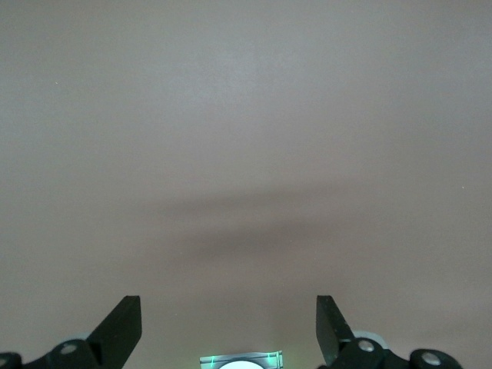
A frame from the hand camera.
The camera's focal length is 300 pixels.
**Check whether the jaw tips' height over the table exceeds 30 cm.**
Yes.

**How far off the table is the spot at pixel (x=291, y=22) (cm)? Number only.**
0.0

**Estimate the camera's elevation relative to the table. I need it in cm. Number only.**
59.6

